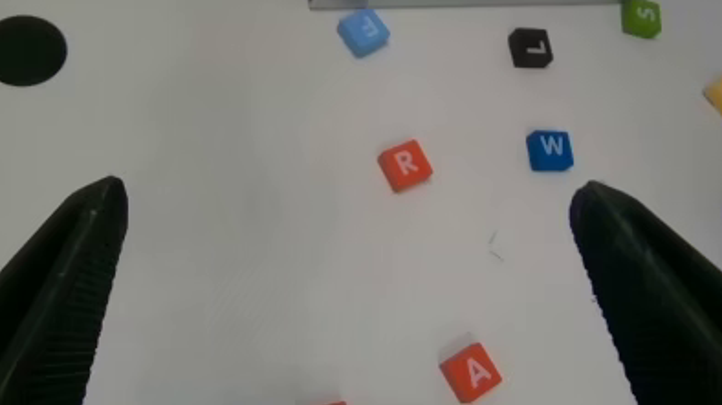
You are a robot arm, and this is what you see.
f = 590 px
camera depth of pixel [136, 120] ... 40.6 centimetres
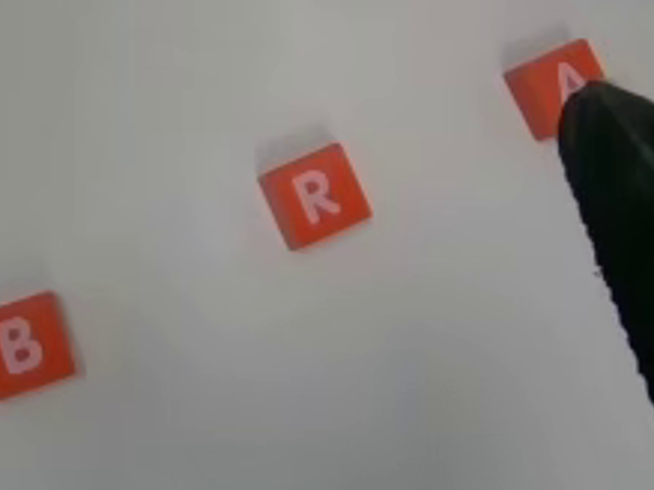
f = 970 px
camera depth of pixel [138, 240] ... 34.1 centimetres
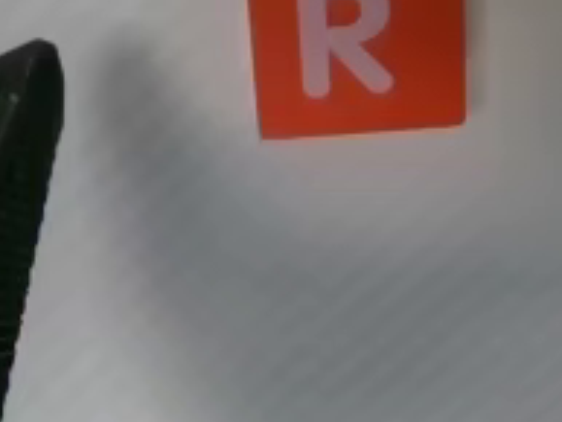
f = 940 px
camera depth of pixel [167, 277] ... 15.7 centimetres
